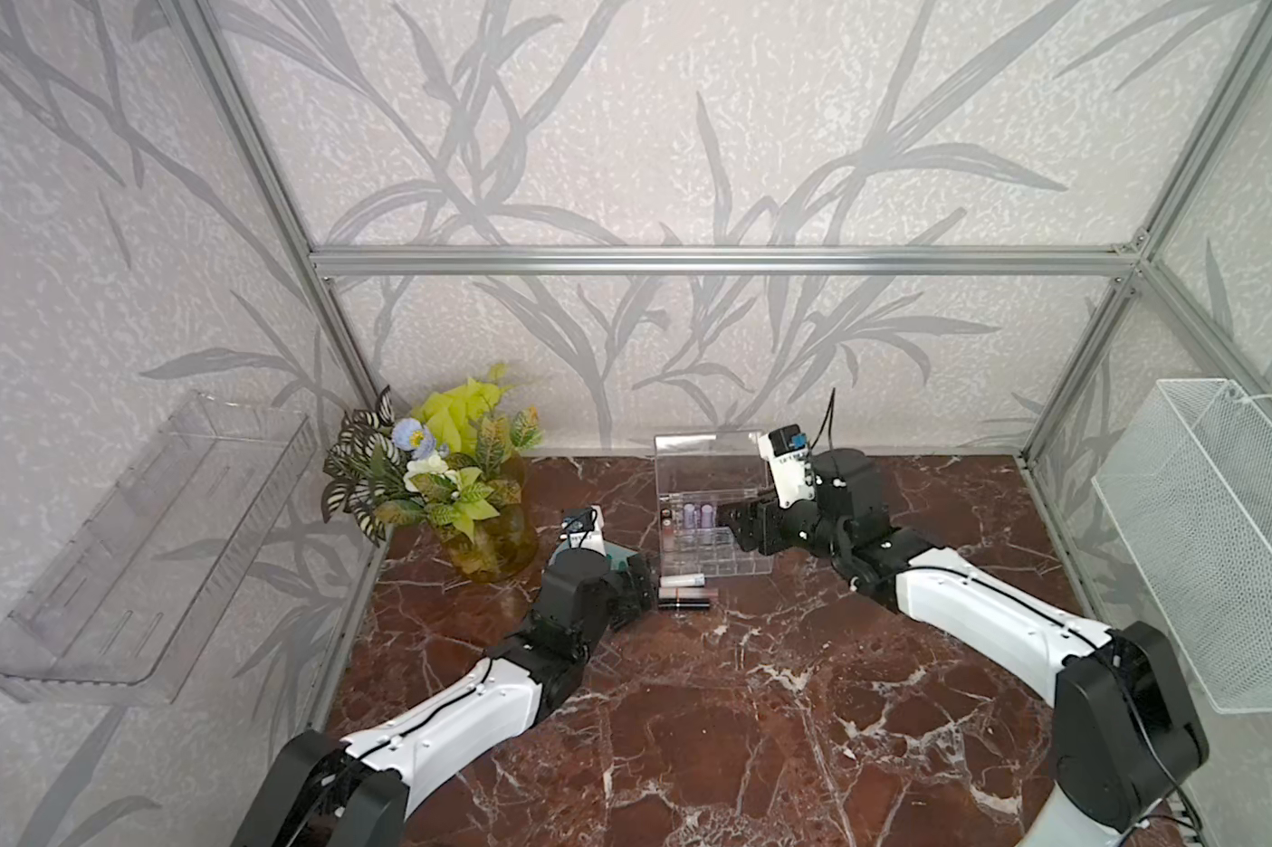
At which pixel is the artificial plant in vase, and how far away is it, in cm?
(452, 464), 90.5 cm
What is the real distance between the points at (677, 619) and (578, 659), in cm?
35.4
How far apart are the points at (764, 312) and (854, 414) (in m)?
0.28
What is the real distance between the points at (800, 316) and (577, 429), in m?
0.45
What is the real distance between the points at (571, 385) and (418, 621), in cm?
46.2
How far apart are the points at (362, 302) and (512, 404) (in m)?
0.28
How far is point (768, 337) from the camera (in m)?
1.09
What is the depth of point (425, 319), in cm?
105.7
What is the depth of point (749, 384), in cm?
117.0
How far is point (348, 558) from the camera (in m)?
1.10
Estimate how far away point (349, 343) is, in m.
1.05
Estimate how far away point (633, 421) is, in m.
1.23
